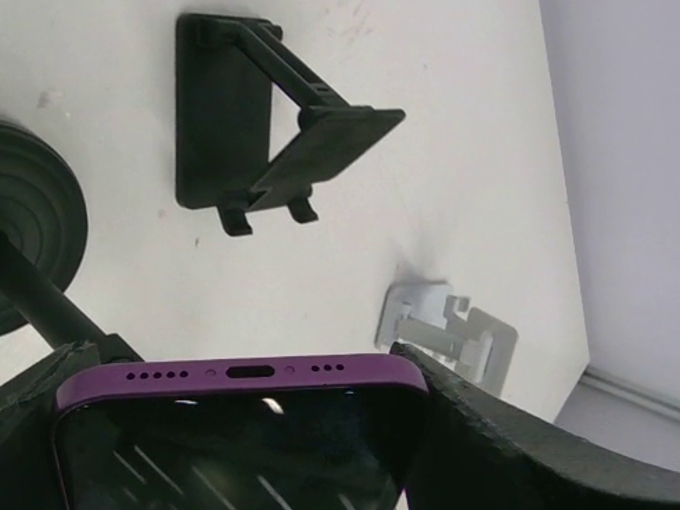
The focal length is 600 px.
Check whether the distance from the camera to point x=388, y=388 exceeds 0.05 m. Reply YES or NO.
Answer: YES
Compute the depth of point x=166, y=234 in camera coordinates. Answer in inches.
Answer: About 14.7 in from the camera.
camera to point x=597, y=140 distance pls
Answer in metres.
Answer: It's about 0.732 m away.
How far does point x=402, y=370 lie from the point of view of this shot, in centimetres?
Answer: Around 11.4 cm.
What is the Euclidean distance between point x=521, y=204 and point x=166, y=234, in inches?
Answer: It's about 19.0 in.
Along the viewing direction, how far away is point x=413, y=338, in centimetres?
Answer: Depth: 55.6 cm.
